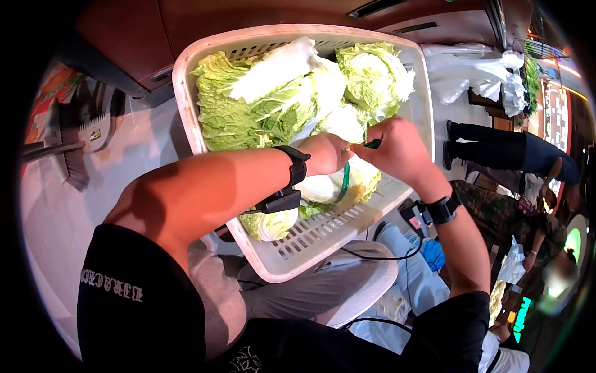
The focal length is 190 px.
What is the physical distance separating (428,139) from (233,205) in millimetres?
592

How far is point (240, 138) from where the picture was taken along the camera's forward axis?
227 mm

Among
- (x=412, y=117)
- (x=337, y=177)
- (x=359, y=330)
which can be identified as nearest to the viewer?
(x=337, y=177)

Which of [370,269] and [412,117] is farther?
[412,117]

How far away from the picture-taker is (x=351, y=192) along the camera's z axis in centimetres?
41.2

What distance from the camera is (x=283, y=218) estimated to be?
366 mm

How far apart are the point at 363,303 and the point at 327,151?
1.192 feet

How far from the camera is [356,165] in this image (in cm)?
40.4

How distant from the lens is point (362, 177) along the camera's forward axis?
0.408 m

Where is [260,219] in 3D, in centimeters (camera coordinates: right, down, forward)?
(-9.2, 5.4, 32.7)

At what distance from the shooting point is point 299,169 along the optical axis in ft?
0.835

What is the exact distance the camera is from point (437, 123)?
1252 millimetres

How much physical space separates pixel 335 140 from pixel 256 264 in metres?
0.263

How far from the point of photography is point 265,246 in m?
0.406

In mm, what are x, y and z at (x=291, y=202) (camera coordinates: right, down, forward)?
(-31, 21, 290)

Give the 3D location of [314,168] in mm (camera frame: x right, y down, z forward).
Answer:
(4, -34, 321)

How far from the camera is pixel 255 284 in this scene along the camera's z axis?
1.790ft

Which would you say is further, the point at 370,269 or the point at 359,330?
the point at 359,330

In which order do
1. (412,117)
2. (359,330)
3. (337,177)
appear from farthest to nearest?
(359,330), (412,117), (337,177)

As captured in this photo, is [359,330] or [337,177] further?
[359,330]

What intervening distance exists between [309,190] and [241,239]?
0.592ft

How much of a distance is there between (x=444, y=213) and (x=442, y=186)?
0.130 ft

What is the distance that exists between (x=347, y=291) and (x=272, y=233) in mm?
219
